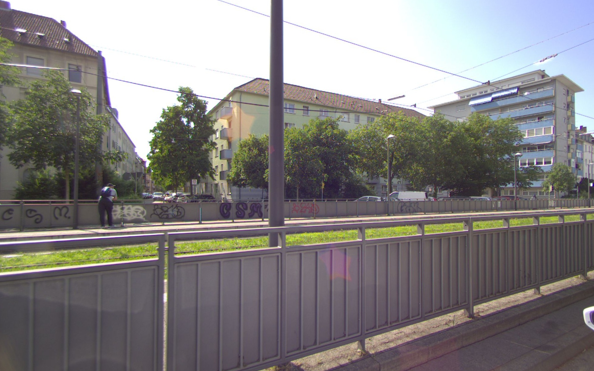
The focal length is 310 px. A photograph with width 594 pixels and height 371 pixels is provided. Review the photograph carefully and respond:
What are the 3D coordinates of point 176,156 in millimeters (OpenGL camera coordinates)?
(-15557, 3617, -40329)

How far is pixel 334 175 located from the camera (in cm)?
3102

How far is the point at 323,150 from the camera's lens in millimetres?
29944

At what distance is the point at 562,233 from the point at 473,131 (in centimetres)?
4325

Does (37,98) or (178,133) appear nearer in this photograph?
(37,98)

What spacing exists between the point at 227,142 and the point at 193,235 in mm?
34650

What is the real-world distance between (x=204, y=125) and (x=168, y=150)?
554 centimetres

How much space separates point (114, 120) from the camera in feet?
197

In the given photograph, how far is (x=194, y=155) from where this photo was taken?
3875cm

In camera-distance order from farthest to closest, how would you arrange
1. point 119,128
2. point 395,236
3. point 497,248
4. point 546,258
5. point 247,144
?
point 119,128, point 247,144, point 395,236, point 546,258, point 497,248

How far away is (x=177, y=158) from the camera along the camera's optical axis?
38917 mm

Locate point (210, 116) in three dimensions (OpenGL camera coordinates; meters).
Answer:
(-14.38, 10.99, -51.72)

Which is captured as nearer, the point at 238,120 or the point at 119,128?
the point at 238,120

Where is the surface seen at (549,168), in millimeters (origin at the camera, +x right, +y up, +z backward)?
(39096, 2436, -47834)

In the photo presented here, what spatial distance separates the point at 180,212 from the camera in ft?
41.4

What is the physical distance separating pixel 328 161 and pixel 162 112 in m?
23.4

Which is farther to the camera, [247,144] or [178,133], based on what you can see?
[178,133]

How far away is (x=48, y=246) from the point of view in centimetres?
859

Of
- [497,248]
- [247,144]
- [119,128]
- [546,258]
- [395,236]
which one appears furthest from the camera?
[119,128]

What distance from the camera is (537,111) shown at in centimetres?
5997

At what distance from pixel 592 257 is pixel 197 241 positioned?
900 centimetres

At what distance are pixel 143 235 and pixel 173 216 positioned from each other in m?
2.79

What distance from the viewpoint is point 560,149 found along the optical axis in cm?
6045
